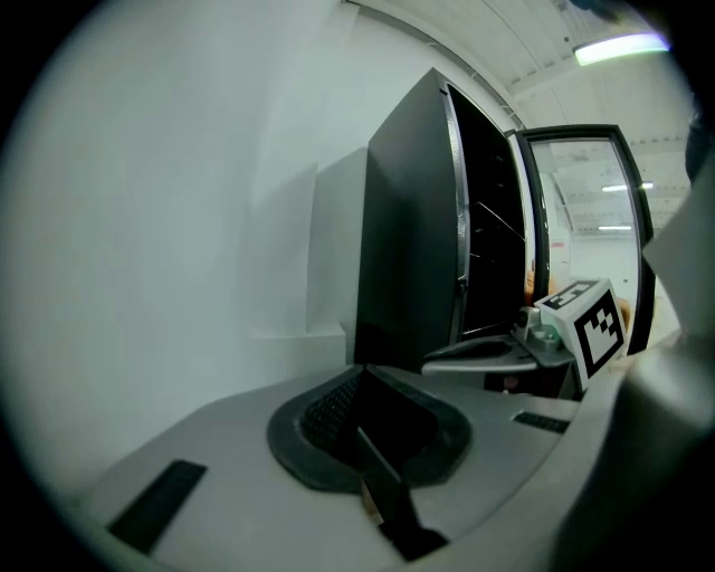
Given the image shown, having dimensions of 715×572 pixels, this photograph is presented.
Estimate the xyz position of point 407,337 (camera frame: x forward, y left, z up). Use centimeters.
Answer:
(32.2, -9.2, -10.8)

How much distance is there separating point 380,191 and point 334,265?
258mm

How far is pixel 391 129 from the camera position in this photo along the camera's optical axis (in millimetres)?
381

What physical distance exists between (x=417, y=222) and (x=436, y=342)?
0.221 meters

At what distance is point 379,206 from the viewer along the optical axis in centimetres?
44.3

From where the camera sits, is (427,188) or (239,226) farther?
(239,226)

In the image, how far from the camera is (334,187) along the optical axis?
500 millimetres

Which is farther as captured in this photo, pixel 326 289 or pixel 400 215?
pixel 326 289

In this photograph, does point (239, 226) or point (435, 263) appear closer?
point (435, 263)

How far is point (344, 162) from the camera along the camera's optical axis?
50.4 centimetres

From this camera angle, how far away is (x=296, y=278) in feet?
1.341

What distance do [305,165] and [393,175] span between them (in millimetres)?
240

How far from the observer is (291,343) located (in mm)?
393

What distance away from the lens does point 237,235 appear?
338mm

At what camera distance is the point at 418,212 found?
0.993 ft

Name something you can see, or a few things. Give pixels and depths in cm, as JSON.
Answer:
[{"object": "fridge", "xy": [408, 222], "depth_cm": 33.0}]

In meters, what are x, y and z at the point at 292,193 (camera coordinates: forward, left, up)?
(0.387, 0.179, 0.234)

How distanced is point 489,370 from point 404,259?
0.261 meters
